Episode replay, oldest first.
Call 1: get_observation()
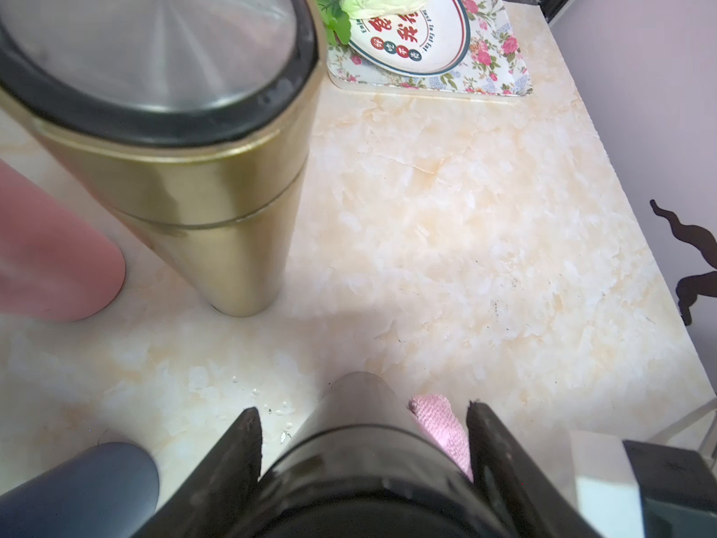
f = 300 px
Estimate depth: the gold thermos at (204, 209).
6.8 centimeters
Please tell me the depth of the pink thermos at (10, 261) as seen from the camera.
13.3 centimeters
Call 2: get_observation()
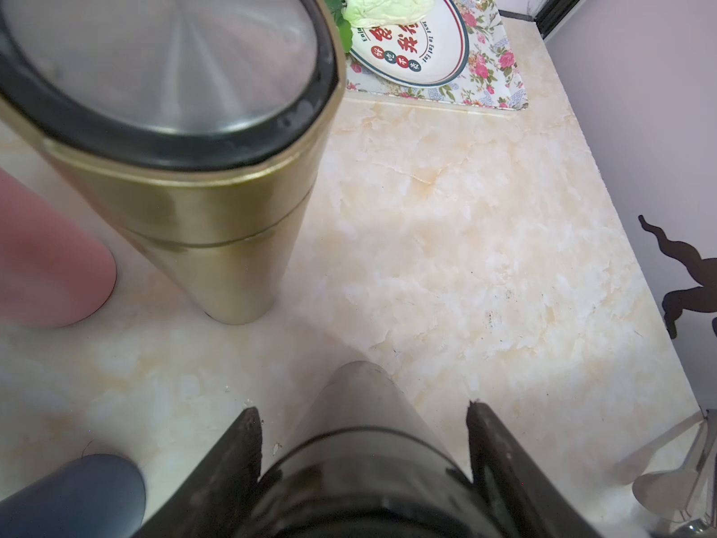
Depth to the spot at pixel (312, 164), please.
7.0 centimeters
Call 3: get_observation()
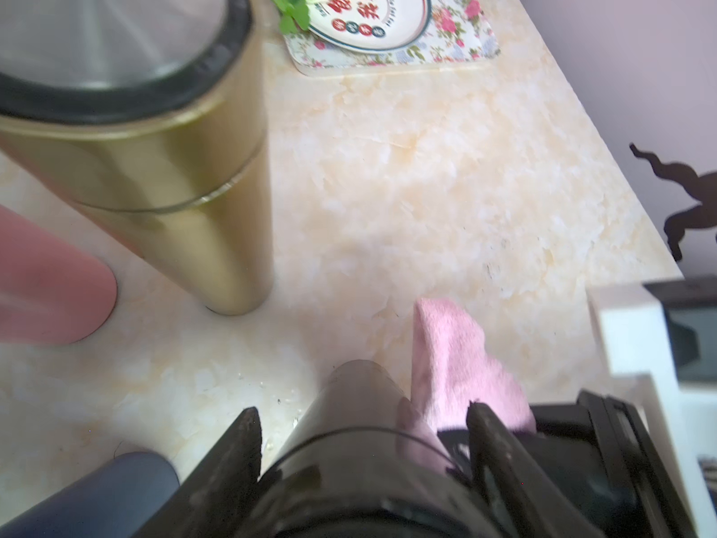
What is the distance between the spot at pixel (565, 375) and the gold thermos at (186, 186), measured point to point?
38.8 centimeters
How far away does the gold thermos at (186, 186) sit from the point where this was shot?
7.1 centimeters
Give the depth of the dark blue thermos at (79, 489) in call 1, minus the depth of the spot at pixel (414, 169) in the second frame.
-19.5 centimeters
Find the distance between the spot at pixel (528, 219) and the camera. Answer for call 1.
37.6 centimeters
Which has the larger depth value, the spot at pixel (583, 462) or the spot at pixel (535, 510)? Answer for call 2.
The spot at pixel (583, 462)
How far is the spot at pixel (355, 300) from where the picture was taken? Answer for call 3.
28.4 centimeters
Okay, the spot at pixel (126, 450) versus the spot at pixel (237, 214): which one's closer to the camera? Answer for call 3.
The spot at pixel (237, 214)
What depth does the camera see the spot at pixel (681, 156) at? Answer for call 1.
43.9 centimeters
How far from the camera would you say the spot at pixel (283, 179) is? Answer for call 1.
7.7 centimeters
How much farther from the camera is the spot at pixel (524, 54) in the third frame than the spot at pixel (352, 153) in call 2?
13.0 centimeters
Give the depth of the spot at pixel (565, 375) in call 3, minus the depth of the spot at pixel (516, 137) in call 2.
-9.7 centimeters
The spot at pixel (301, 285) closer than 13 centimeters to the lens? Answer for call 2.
No
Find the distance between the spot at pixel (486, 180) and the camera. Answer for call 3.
36.6 centimeters
